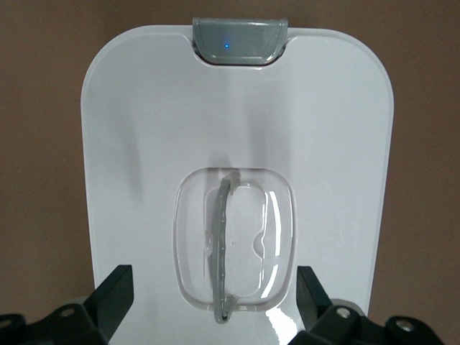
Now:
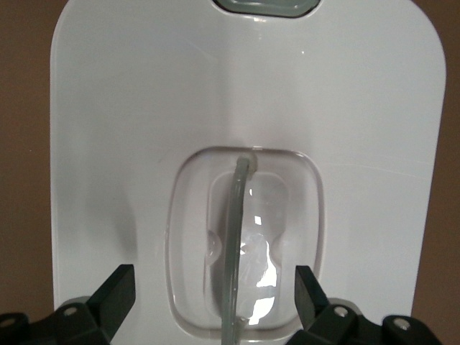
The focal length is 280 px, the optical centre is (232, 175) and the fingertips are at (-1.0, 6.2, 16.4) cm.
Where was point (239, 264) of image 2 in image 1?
[226, 257]
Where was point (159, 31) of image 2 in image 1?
[159, 82]
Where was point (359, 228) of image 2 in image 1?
[325, 227]
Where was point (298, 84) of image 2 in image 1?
[269, 117]
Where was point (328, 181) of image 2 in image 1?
[298, 191]
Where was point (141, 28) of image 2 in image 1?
[146, 80]
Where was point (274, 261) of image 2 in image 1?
[257, 253]
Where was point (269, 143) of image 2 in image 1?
[249, 163]
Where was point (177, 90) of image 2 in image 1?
[175, 126]
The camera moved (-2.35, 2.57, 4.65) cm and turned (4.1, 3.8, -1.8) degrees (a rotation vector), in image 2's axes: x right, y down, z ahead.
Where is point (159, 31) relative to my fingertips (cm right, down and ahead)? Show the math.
Match in image 1: (159, 82)
Lens distortion: small
With the camera's turn undone = (159, 82) rotated by (-4.1, -3.8, 1.8) degrees = (143, 100)
Disparity in y = 100 - 31 = 69 px
Pixels from centre = 100 - 175 = -75 px
Depth = (focal length * move down - pixels from centre * move ahead) / disparity = (280 * 2.57 - (-75) * 4.65) / 69 = (719.6 - (-348.75)) / 69 = 1068.35 / 69 = 15.5 cm
Right of the camera = (x - centre x) * depth / focal length = (159 - 232) * 15.5 / 280 = -4.0 cm
Down from the camera = (y - centre y) * depth / focal length = (31 - 175) * 15.5 / 280 = -8.0 cm
Offset = (right, down, depth) - fingertips = (-4.0, -8.0, 15.5) - (-1.0, 6.2, 16.4) = (-3.0, -14.2, -0.9) cm
Would the fingertips close on that exact spot? no
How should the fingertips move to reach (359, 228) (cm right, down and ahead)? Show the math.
Match in image 1: (325, 227)
Lens distortion: small
With the camera's turn undone = (325, 227) rotated by (-4.1, -3.8, 1.8) degrees = (304, 249)
Disparity in x = 304 - 359 = -55 px
Pixels from centre = 304 - 232 = 72 px
Depth = (focal length * move right - pixels from centre * move ahead) / disparity = (280 * (-2.35) - 72 * 4.65) / (-55) = (-658 - 334.8) / (-55) = -992.8 / (-55) = 18.1 cm
Right of the camera = (x - centre x) * depth / focal length = (359 - 232) * 18.1 / 280 = 8.2 cm
Down from the camera = (y - centre y) * depth / focal length = (228 - 175) * 18.1 / 280 = 3.4 cm
Offset = (right, down, depth) - fingertips = (8.2, 3.4, 18.1) - (-1.0, 6.2, 16.4) = (9.2, -2.8, 1.7) cm
Would the fingertips close on that exact spot? no
